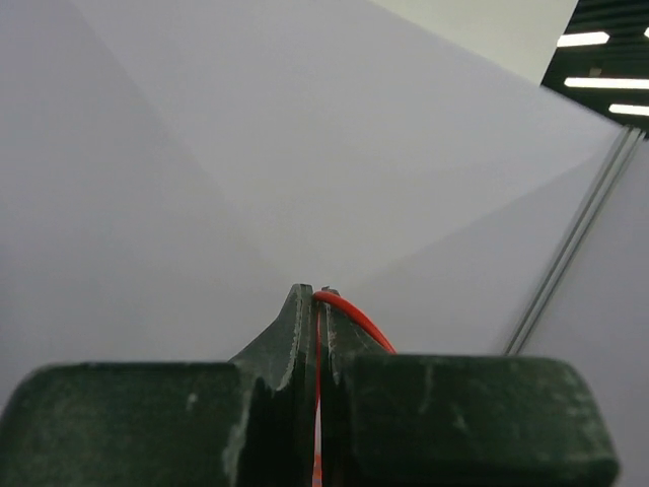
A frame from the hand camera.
What distance is point (559, 259) from the camera at? A rough figure will do.
=> approximately 93 cm
Depth reading at point (367, 262)? A rough figure will do.
=> approximately 79 cm
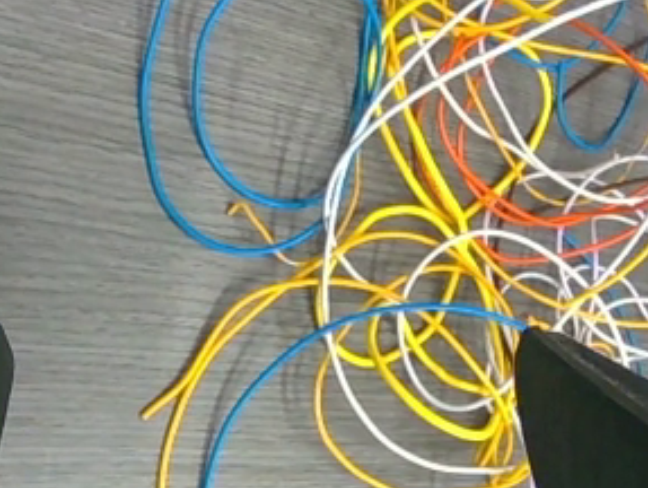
What distance is point (111, 145) from the camera at? A rough figure will do.
=> approximately 24 cm
Depth reading at point (479, 48)? A rough figure will do.
=> approximately 30 cm
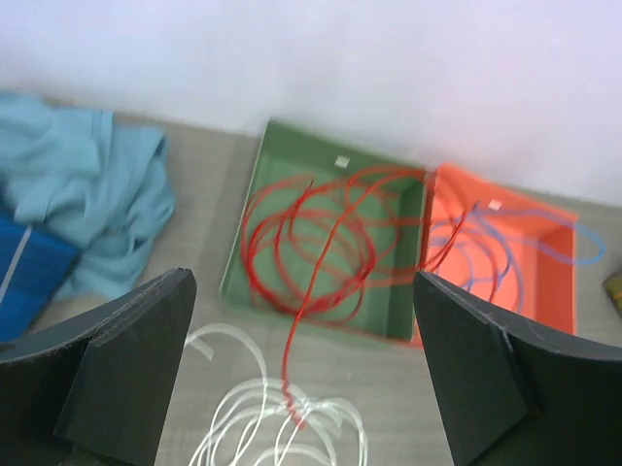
What distance is point (236, 289) from the camera at? A rough figure will do.
=> approximately 38 cm
Depth reading at point (246, 213)? A rough figure will do.
=> approximately 41 cm
